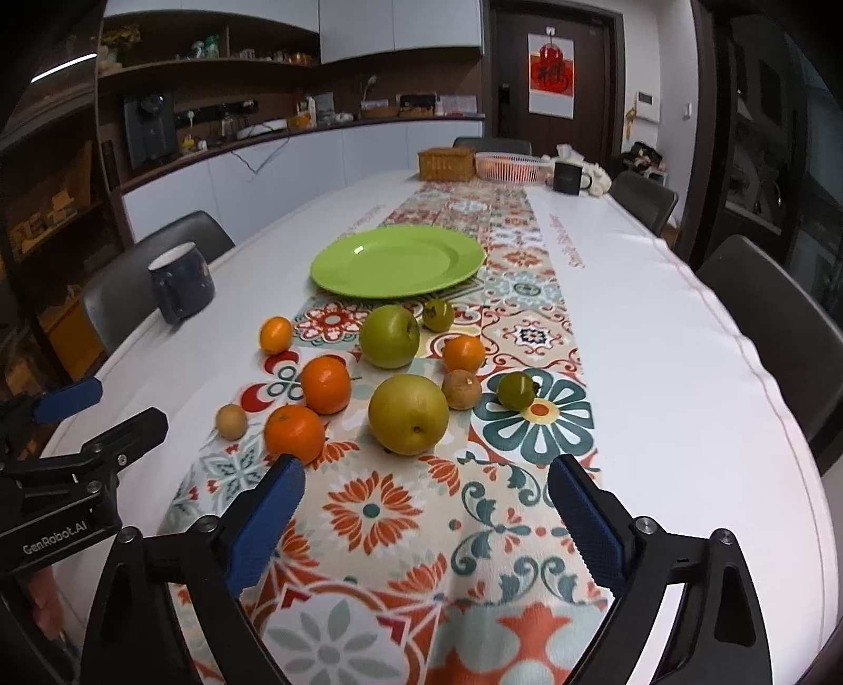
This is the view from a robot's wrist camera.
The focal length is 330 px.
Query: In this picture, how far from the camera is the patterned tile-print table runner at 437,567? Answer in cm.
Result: roughly 14.9cm
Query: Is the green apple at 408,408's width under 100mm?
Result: yes
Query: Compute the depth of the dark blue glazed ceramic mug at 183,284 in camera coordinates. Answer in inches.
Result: roughly 12.8in
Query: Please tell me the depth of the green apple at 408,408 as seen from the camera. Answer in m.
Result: roughly 0.182m
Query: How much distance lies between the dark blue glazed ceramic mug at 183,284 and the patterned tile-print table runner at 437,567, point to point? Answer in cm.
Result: roughly 42.3cm
